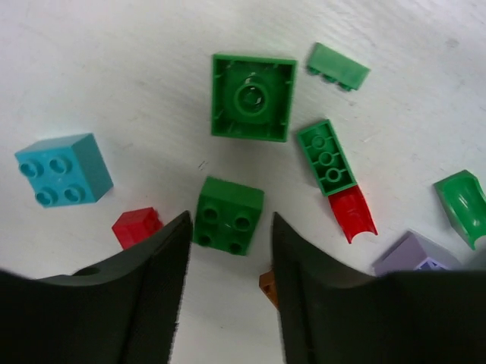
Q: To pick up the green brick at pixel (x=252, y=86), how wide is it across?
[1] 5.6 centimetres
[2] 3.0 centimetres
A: 2
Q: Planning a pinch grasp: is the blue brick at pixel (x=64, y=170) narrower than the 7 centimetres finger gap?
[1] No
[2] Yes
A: 2
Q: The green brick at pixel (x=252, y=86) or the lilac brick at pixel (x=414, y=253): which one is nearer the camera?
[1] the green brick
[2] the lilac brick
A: 1
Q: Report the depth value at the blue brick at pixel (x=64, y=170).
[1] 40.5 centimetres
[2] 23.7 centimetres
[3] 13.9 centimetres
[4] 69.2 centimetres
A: 3
